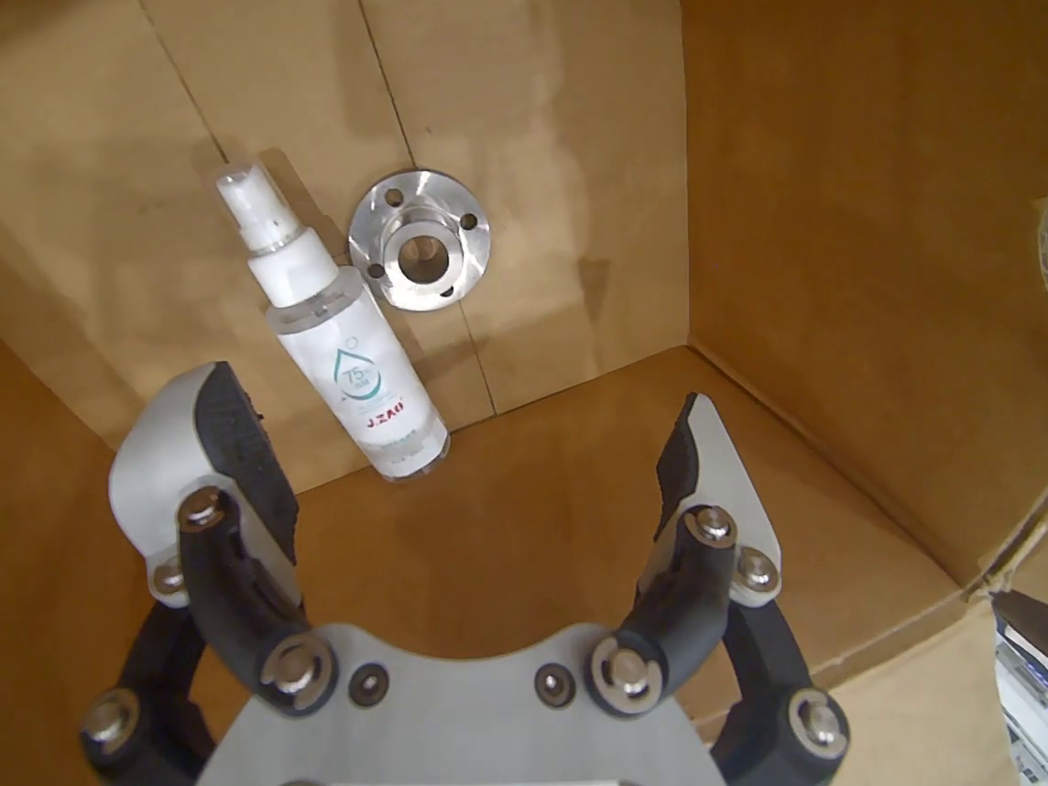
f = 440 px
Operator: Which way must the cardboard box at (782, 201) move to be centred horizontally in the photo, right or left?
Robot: left
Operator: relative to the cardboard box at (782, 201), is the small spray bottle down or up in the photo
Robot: down
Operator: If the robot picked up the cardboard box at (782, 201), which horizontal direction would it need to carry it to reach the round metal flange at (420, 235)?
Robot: left
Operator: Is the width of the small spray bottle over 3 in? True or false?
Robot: false
